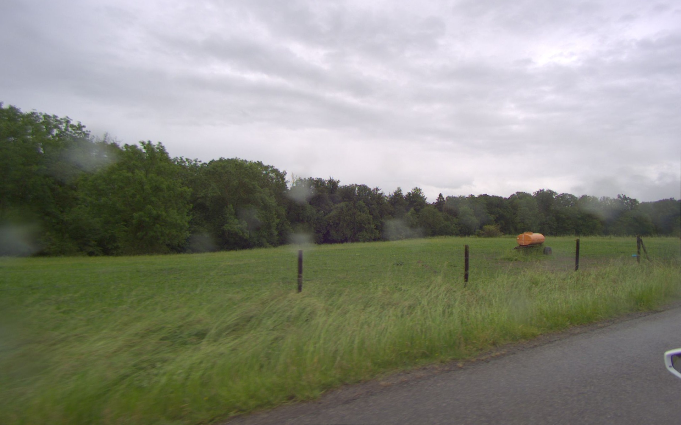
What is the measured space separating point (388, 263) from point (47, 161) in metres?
46.4

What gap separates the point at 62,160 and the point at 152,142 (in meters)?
14.8

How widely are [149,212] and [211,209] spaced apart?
35.8 m

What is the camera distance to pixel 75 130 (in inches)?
2138

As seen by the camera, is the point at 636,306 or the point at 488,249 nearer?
the point at 636,306

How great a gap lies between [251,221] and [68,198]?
32902 mm

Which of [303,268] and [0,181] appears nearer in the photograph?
[303,268]

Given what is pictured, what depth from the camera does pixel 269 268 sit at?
14.7 meters

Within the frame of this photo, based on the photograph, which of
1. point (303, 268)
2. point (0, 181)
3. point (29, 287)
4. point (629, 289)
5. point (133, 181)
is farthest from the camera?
point (0, 181)

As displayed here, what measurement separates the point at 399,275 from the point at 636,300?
675 cm

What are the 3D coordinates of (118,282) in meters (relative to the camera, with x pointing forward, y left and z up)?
(11.25, 7.23, -2.08)

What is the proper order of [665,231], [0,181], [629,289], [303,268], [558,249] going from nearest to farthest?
[629,289] → [303,268] → [558,249] → [0,181] → [665,231]

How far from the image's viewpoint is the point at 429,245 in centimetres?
2813

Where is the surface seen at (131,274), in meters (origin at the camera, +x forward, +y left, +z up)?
(13.17, 7.98, -2.16)

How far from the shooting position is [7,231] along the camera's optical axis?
139 ft

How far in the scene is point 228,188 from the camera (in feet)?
239

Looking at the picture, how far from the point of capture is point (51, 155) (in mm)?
42741

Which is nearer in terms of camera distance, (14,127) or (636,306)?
(636,306)

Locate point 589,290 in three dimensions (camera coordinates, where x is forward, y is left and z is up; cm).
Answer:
(779, -549, -162)

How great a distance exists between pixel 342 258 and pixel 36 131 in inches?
1771

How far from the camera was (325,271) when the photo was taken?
13.8 m

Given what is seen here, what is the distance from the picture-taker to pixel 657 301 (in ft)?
24.5

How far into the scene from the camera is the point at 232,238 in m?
69.9
